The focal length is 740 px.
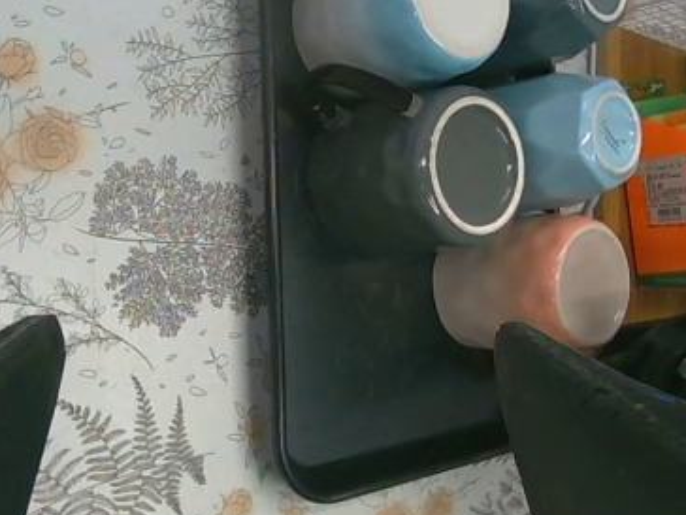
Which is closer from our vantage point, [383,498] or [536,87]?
[536,87]

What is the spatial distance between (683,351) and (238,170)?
0.240 metres

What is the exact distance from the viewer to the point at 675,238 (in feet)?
1.884

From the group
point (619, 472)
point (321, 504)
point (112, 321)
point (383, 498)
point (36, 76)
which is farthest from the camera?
point (383, 498)

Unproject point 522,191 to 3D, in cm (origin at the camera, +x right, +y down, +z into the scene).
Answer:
(10.2, -3.8, 43.1)

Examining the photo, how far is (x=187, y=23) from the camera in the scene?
37.6cm

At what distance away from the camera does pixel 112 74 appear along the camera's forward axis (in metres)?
0.351

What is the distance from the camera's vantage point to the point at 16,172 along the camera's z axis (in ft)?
1.059

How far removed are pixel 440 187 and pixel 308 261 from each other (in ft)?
0.312

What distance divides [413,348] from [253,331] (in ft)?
0.389

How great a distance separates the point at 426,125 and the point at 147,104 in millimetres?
138

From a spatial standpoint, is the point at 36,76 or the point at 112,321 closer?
the point at 36,76

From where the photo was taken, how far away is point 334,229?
1.373ft

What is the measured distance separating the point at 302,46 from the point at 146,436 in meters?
0.224

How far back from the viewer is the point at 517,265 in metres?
0.434

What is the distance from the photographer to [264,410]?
405 mm

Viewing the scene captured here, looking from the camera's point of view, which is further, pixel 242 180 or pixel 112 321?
pixel 242 180

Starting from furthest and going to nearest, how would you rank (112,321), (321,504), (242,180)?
(321,504)
(242,180)
(112,321)

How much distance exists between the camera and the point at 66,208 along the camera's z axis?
337 millimetres

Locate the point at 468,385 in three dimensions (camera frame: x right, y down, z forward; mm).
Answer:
(83, 85, 503)

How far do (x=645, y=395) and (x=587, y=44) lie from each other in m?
0.354

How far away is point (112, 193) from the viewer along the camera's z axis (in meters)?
0.351

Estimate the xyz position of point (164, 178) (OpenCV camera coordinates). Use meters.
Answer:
(-0.090, -0.040, 0.368)
